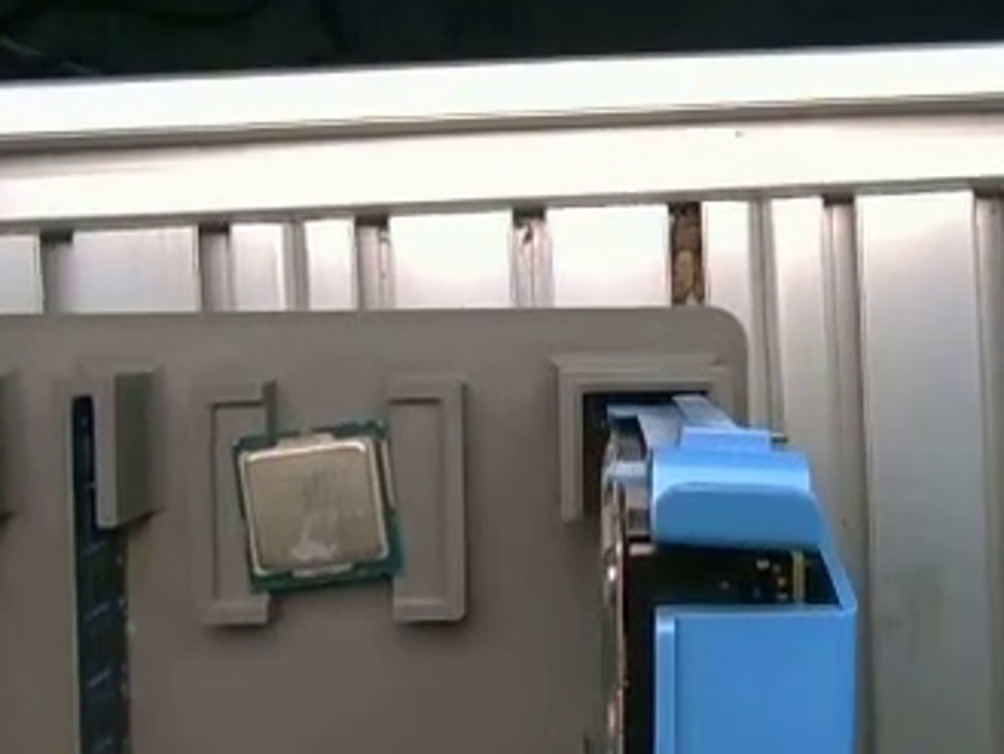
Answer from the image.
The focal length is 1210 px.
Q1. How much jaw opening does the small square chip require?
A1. About 3.5 centimeters.

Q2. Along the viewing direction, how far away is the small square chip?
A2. About 28.8 centimeters.

